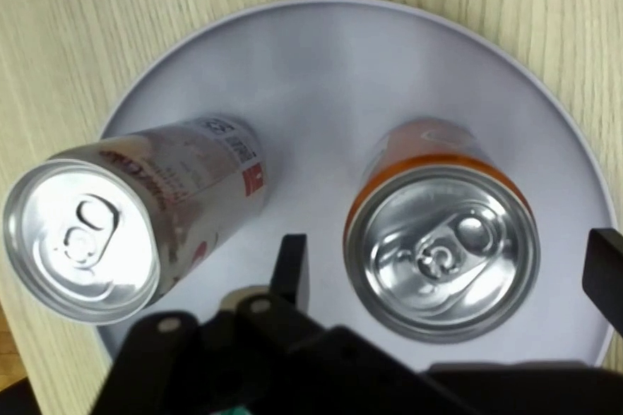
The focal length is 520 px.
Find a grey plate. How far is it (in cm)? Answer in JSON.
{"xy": [316, 58], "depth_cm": 23.5}
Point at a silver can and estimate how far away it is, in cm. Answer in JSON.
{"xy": [184, 193], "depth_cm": 17.0}
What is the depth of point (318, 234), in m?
0.259
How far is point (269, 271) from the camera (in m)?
0.268
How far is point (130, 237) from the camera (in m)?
0.156
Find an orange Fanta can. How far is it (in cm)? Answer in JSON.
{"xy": [441, 256], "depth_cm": 14.5}
